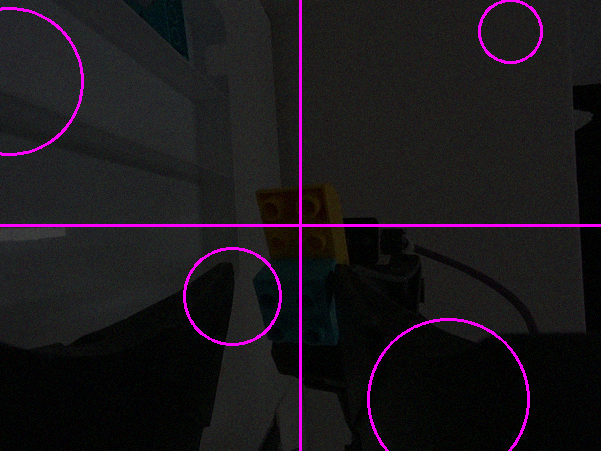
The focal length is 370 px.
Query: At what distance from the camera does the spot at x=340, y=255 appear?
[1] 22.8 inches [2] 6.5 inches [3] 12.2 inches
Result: 2
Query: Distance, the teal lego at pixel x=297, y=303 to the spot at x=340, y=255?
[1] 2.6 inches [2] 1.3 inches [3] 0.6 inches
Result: 2
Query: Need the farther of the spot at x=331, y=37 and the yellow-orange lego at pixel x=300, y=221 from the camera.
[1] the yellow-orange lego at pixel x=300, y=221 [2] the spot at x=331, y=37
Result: 2
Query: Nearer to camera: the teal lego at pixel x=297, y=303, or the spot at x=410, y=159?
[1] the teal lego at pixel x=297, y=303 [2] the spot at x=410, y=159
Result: 1
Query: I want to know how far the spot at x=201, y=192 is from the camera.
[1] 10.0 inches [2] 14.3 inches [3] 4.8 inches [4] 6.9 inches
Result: 2
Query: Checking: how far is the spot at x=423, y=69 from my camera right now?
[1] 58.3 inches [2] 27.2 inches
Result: 2
